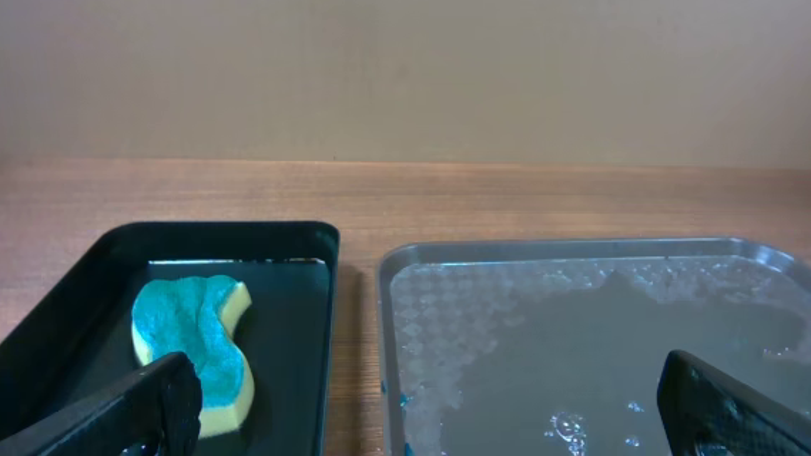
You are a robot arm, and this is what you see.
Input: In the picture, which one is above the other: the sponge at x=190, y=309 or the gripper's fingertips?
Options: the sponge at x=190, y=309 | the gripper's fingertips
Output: the sponge at x=190, y=309
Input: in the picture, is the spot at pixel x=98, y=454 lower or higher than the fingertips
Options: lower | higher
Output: lower
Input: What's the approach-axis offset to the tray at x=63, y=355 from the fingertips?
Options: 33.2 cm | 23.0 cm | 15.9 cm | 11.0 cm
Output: 15.9 cm
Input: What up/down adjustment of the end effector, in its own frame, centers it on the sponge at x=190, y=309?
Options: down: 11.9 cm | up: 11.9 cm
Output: down: 11.9 cm
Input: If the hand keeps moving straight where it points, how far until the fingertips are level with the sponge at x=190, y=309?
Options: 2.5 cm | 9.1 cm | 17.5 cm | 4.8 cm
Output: 17.5 cm
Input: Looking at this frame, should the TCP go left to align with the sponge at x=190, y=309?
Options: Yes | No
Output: Yes
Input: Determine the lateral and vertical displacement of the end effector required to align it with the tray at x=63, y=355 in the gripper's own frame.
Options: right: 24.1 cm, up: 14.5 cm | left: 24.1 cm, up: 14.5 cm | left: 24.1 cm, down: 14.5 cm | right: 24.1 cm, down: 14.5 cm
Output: left: 24.1 cm, down: 14.5 cm
